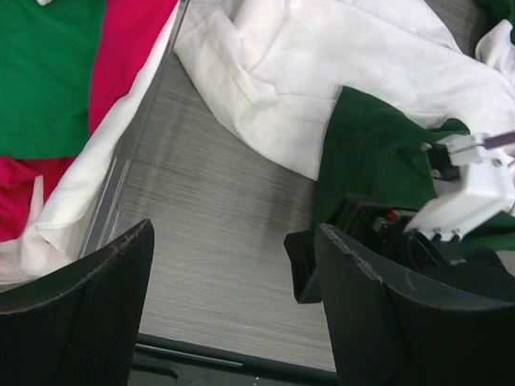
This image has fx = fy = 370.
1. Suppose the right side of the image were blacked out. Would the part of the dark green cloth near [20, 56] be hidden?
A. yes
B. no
B. no
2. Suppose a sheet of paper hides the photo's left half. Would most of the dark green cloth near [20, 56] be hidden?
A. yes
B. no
A. yes
